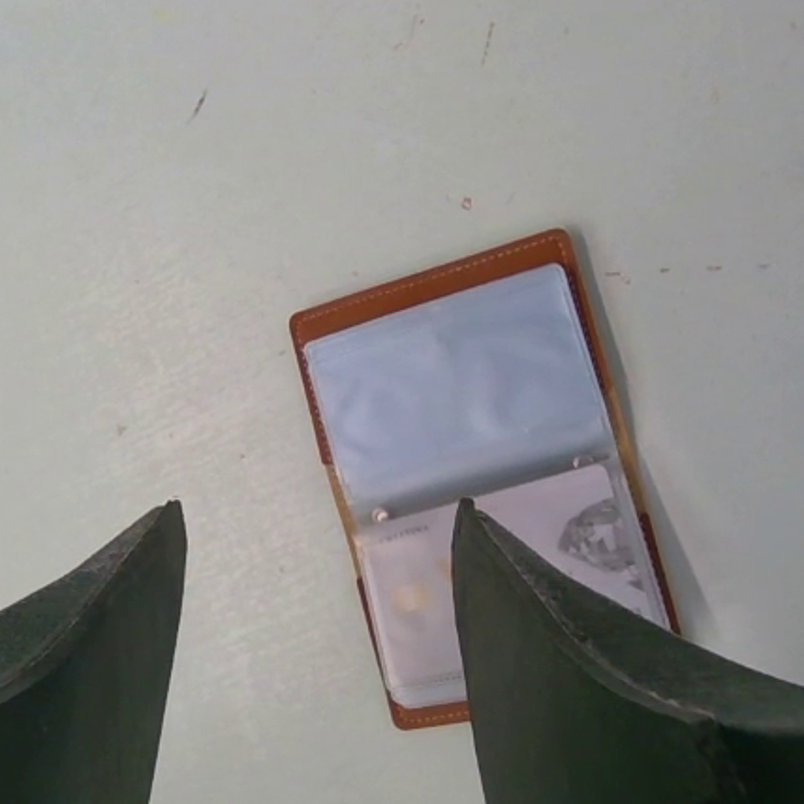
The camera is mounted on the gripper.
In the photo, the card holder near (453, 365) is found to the right of the gripper.
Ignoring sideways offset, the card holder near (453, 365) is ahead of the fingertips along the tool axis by 4.5 inches.
